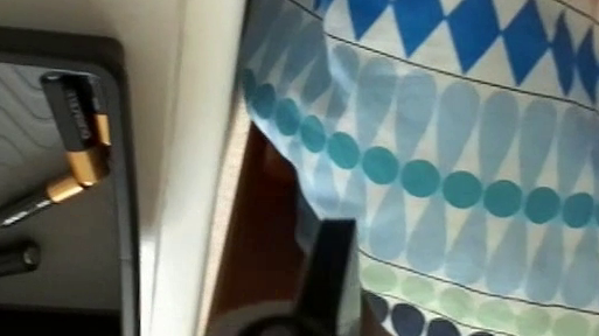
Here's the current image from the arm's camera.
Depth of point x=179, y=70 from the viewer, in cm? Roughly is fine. around 37 cm
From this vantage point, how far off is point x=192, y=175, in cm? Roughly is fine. around 41 cm
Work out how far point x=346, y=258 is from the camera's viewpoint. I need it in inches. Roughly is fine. around 6 in
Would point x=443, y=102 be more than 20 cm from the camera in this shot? yes
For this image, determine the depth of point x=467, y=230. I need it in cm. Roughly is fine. around 39 cm
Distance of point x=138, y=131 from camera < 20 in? yes
